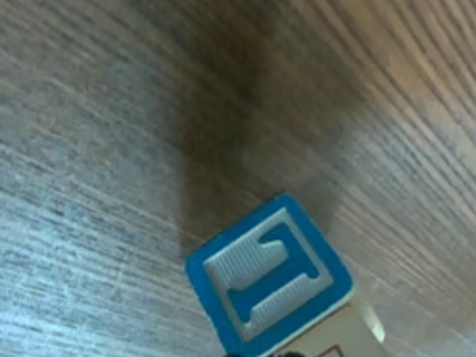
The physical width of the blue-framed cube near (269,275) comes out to 0.028 metres.
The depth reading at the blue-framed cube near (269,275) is 0.130 metres.
